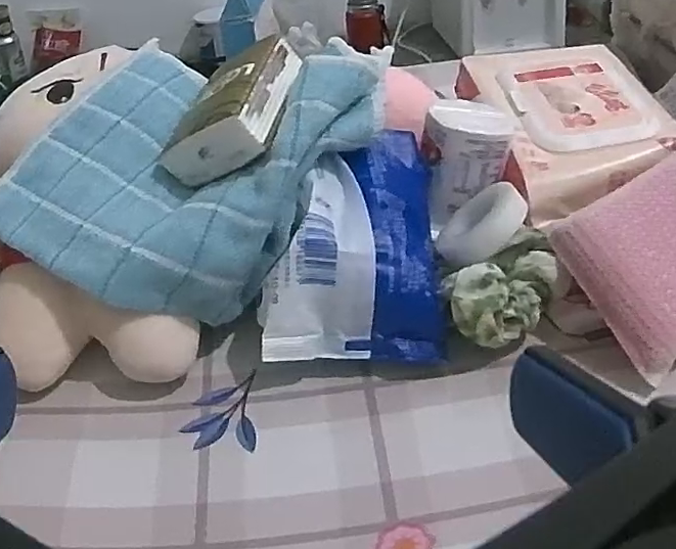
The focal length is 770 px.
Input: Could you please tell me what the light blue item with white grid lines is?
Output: A towel or cloth
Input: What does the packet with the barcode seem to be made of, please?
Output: Plastic film
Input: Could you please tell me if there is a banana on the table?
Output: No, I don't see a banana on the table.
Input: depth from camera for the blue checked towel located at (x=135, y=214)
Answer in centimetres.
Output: 34.4 centimeters.
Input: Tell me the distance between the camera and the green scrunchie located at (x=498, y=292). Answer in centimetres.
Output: 33.8 centimeters.
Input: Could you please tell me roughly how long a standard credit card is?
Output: A standard credit card is about 8.6 centimetres long.
